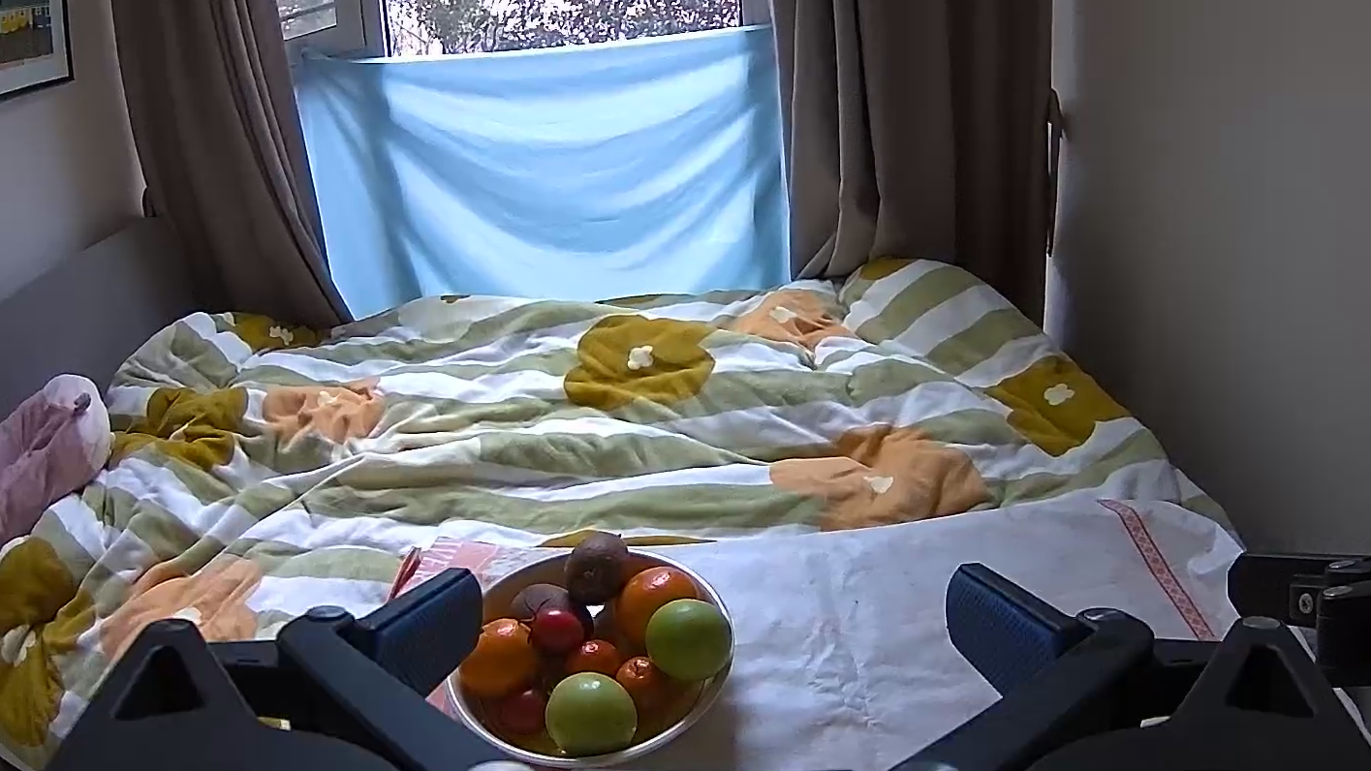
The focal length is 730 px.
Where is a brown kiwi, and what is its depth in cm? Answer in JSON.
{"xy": [596, 567], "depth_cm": 49.2}
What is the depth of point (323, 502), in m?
0.982
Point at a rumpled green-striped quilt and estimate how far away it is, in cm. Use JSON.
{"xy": [628, 416], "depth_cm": 111.8}
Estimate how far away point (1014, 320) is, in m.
1.239
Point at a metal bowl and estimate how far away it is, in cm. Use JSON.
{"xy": [696, 712], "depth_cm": 41.0}
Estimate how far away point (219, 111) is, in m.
1.238
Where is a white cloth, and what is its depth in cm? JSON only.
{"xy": [870, 639], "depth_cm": 49.5}
